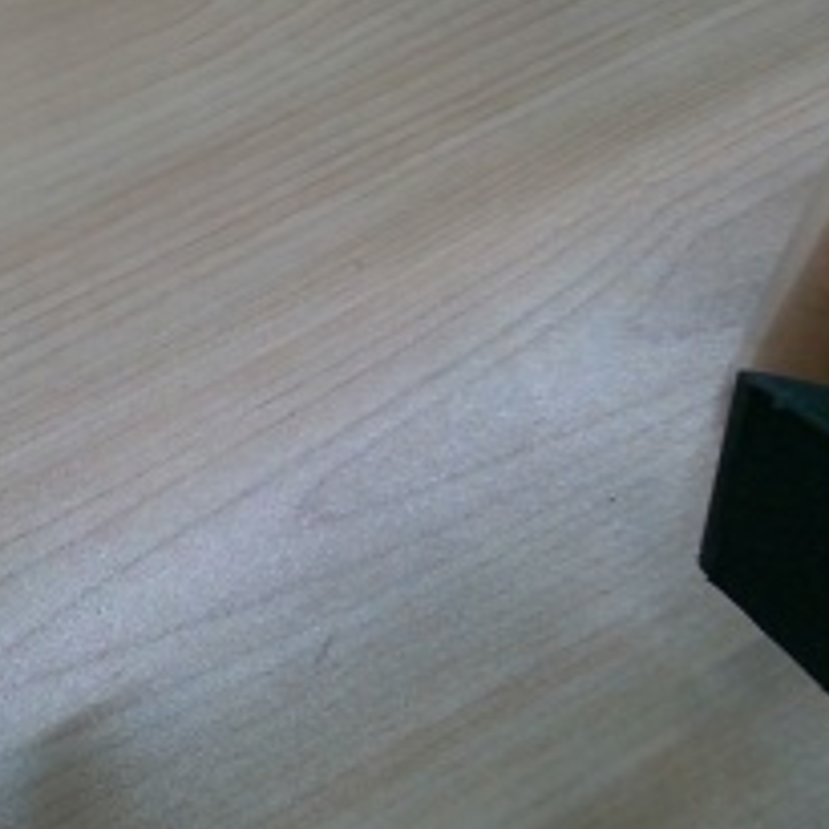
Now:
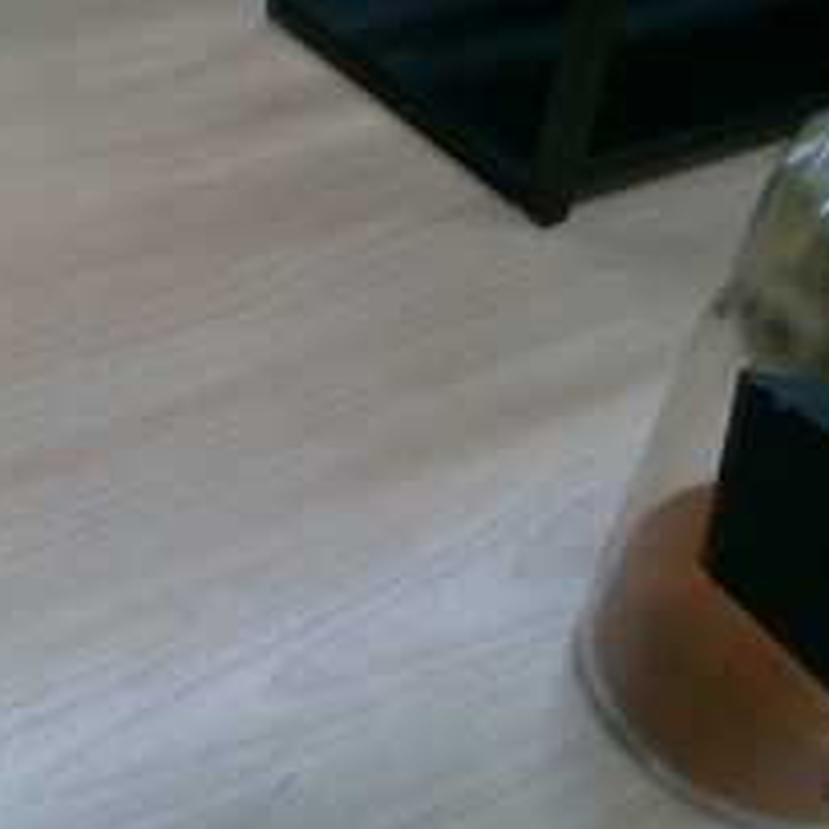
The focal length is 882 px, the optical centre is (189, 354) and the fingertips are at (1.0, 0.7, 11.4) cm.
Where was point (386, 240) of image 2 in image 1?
out of view
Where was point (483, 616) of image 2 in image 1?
[587, 396]
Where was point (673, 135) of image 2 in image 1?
out of view
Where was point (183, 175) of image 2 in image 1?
out of view
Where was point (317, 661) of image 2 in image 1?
[358, 477]
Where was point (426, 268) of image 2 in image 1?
out of view
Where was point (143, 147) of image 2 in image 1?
out of view
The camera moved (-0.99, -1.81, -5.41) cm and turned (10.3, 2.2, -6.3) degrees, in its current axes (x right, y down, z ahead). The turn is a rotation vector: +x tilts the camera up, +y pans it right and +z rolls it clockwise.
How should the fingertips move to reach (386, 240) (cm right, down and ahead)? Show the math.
Match in image 1: out of view, so can't triangulate
Estimated depth ~ 28.9 cm
Right of the camera = (x - centre x) * depth / focal length = (386 - 189) * 28.9 / 882 = 6.5 cm
Down from the camera = (y - centre y) * depth / focal length = (240 - 354) * 28.9 / 882 = -3.7 cm
From the fingertips = (right, down, depth) - fingertips = (6.5, -3.7, 28.9) - (1.0, 0.7, 11.4) = (5.5, -4.4, 17.5) cm
Would closing now pinch that exact spot? no
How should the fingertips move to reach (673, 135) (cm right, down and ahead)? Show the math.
Match in image 1: out of view, so can't triangulate
Estimated depth ~ 31.0 cm
Right of the camera ~ 17.2 cm
Down from the camera ~ -7.8 cm
From the fingertips = (right, down, depth) - fingertips = (17.2, -7.8, 31.0) - (1.0, 0.7, 11.4) = (16.2, -8.5, 19.6) cm
Would closing now pinch that exact spot? no
